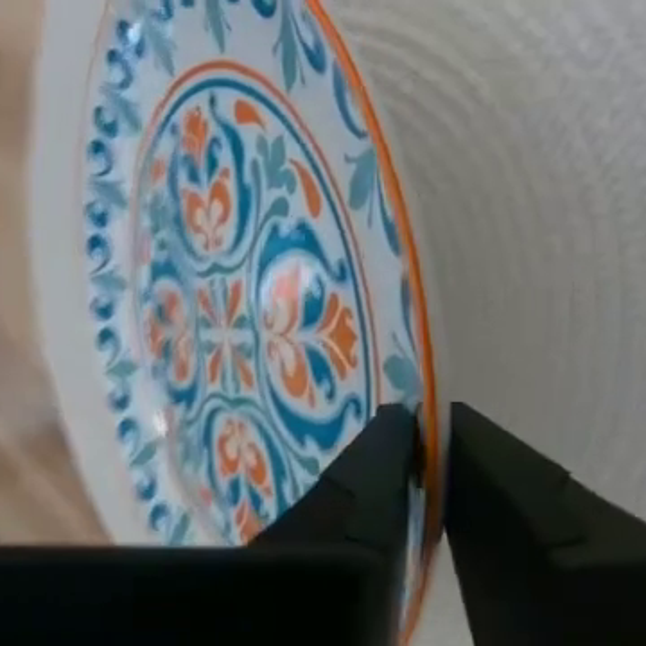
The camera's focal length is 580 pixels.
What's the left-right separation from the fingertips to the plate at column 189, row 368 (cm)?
left by 7.4 cm
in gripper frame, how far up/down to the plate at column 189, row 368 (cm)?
down by 3.1 cm
